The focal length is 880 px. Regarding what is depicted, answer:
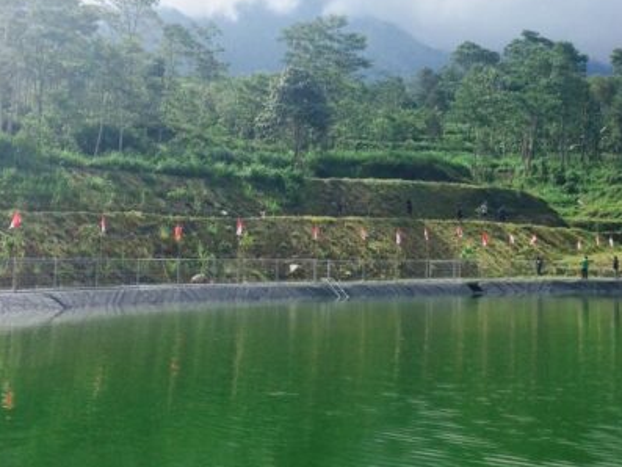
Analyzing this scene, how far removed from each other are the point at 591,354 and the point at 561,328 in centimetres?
855

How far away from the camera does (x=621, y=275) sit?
196ft

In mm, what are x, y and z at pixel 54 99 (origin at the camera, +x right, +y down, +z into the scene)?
(-19882, -10440, 68872)

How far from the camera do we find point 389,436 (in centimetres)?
1462

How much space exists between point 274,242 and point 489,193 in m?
24.1

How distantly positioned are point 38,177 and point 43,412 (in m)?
38.9

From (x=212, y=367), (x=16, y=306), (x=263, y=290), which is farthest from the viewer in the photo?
(x=263, y=290)

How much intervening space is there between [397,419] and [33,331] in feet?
60.3

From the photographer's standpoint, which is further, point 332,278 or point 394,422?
point 332,278

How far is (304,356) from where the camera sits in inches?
975

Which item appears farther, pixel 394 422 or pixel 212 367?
pixel 212 367

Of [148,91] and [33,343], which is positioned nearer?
[33,343]

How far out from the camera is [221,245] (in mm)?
54505

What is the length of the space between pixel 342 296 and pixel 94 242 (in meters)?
14.1

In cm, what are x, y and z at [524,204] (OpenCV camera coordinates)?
(1810, -246, 7363)

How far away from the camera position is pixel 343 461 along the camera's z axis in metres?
13.0

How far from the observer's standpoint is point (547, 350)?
2680cm

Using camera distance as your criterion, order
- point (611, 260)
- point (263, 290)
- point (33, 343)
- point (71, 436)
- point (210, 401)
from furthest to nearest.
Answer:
point (611, 260) → point (263, 290) → point (33, 343) → point (210, 401) → point (71, 436)

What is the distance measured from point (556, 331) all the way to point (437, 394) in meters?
15.3

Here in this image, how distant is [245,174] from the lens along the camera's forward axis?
210 feet

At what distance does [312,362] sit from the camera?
2346cm

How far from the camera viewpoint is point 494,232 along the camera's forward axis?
65811 mm

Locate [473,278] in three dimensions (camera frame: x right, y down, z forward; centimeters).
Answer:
(1077, 293, 5775)
